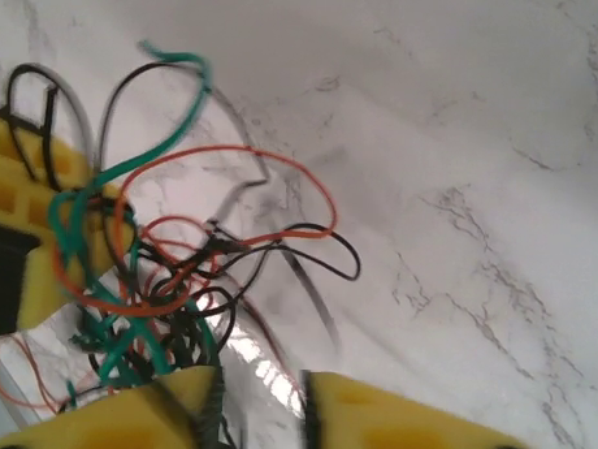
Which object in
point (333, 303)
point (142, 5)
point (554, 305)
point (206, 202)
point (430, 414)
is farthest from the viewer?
point (142, 5)

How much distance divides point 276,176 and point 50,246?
0.16m

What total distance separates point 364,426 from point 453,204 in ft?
0.60

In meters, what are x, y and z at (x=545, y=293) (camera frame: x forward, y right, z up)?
(0.224, 0.103, -0.029)

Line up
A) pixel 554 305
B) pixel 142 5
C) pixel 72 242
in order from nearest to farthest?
pixel 72 242, pixel 554 305, pixel 142 5

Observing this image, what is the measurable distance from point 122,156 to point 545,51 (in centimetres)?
23.7

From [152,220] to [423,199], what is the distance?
6.15 inches

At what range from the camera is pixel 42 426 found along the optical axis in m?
0.07

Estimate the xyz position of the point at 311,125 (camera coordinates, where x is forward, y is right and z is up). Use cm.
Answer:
(26.9, 0.6, 5.2)

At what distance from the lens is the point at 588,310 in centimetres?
21.9

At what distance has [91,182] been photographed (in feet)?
0.49

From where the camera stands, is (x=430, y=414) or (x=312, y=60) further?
(x=312, y=60)

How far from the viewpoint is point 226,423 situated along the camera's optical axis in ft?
0.90

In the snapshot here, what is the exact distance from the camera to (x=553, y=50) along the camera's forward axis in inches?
9.01

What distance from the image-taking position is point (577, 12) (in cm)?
22.6

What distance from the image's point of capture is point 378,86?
0.26m

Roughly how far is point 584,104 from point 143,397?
21.9 centimetres

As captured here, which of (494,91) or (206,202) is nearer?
(494,91)

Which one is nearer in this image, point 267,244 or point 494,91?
point 494,91

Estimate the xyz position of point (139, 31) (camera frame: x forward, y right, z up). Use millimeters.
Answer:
(316, -102, 124)

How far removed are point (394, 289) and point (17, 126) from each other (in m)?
0.17

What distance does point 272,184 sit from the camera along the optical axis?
27.5 centimetres

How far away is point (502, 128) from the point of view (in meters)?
0.23
